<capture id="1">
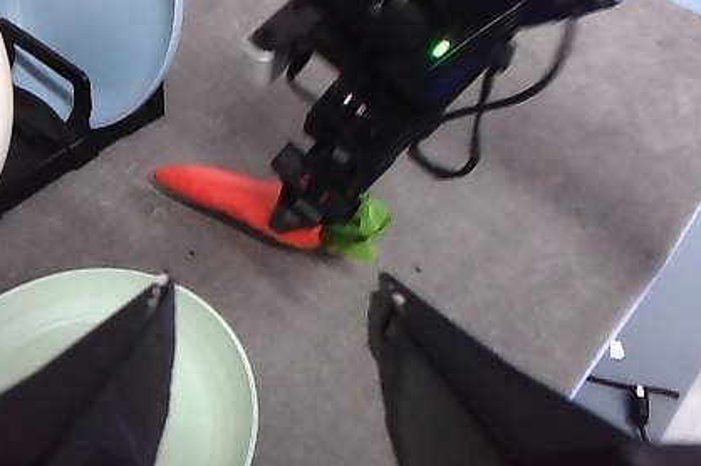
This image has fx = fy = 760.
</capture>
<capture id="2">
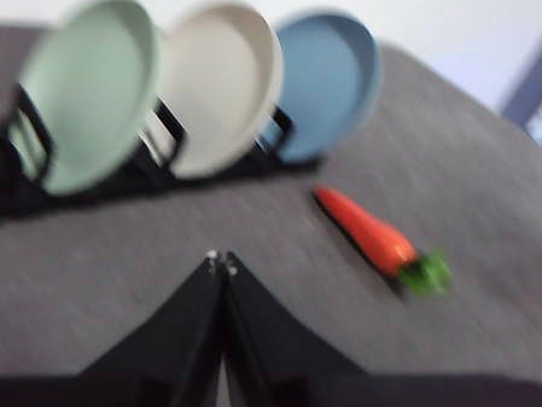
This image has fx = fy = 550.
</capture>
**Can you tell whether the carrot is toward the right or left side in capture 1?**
Left

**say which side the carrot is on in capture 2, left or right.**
Right

